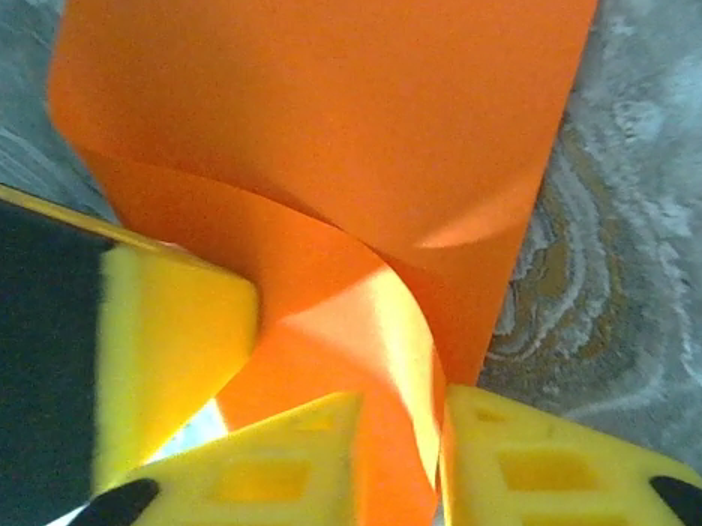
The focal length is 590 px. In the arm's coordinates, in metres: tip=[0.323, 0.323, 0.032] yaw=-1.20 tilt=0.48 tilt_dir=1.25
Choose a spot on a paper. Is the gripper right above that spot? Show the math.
Paper: pixel (351, 60)
Where the gripper would land: (427, 386)
Gap right in the picture ≈ -0.013 m
Gap up in the picture ≈ 0.058 m
Picture right, in the arm's axes = (cos(yaw), sin(yaw)) = (cos(-1.20), sin(-1.20)) = (0.362, -0.932)
Picture up, in the arm's axes = (-sin(yaw), cos(yaw)) = (0.932, 0.362)
Move = gap right × picture right + gap up × picture up = -0.013 × (0.362, -0.932) + 0.058 × (0.932, 0.362) = (0.049, 0.033) m
New position = tip + move = (0.323, 0.323) + (0.049, 0.033) = (0.372, 0.356) m
Length of the move = √(0.049² + 0.033²) = 0.059 m
Lined up (within 0.02 m)? 0.059 ≥ 0.02, so no
